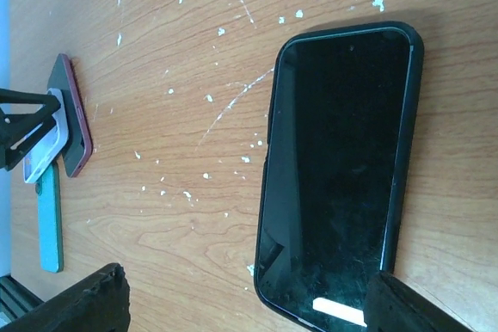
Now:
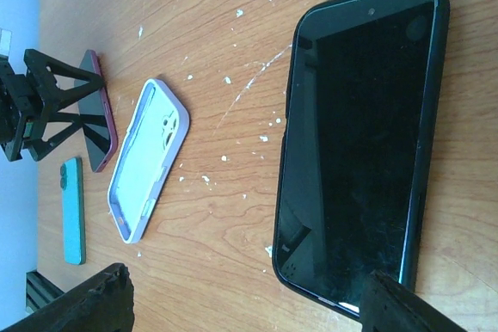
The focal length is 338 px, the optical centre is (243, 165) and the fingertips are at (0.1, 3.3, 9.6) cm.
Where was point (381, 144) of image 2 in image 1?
[359, 177]
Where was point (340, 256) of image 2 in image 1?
[319, 281]
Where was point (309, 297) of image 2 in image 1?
[289, 317]
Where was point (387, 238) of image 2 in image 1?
[363, 267]
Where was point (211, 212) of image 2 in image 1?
[193, 227]
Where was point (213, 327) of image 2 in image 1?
out of view
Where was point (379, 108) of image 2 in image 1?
[357, 143]
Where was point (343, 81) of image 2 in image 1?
[323, 113]
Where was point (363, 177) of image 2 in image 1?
[341, 208]
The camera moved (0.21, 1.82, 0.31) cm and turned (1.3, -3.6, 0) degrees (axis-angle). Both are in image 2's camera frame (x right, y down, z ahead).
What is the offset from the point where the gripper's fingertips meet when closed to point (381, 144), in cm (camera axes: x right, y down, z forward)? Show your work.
In image 1: (359, 177)
Lens distortion: small
Corrected for the turn = (359, 177) rotated by (-1.3, 3.6, 0) degrees = (383, 185)
Shift in y = 185 - 144 = 41 px
Pixels from centre = 185 - 165 = 20 px
Depth = (focal length * move down - pixels from centre * move ahead) / shift = (338 * 1.82 - 20 * 0.31) / 41 = (615.16 - 6.2) / 41 = 608.96 / 41 = 14.9 cm
Right of the camera = (x - centre x) * depth / focal length = (381 - 243) * 14.9 / 338 = 6.1 cm
Down from the camera = (y - centre y) * depth / focal length = (144 - 165) * 14.9 / 338 = -0.9 cm
From the fingertips = (right, down, depth) - fingertips = (6.1, -0.9, 14.9) - (0.1, 3.3, 9.6) = (6.0, -4.2, 5.3) cm
Is that point where the fingertips would close? no
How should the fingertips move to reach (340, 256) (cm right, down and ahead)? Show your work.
In image 1: (319, 281)
Lens distortion: small
Corrected for the turn = (319, 281) rotated by (-1.3, 3.6, 0) degrees = (342, 292)
Shift in y = 292 - 256 = 36 px
Pixels from centre = 292 - 165 = 127 px
Depth = (focal length * move down - pixels from centre * move ahead) / shift = (338 * 1.82 - 127 * 0.31) / 36 = (615.16 - 39.37) / 36 = 575.79 / 36 = 16.0 cm
Right of the camera = (x - centre x) * depth / focal length = (340 - 243) * 16.0 / 338 = 4.6 cm
Down from the camera = (y - centre y) * depth / focal length = (256 - 165) * 16.0 / 338 = 4.3 cm
From the fingertips = (right, down, depth) - fingertips = (4.6, 4.3, 16.0) - (0.1, 3.3, 9.6) = (4.5, 1.0, 6.4) cm
Is that point where the fingertips would close? no
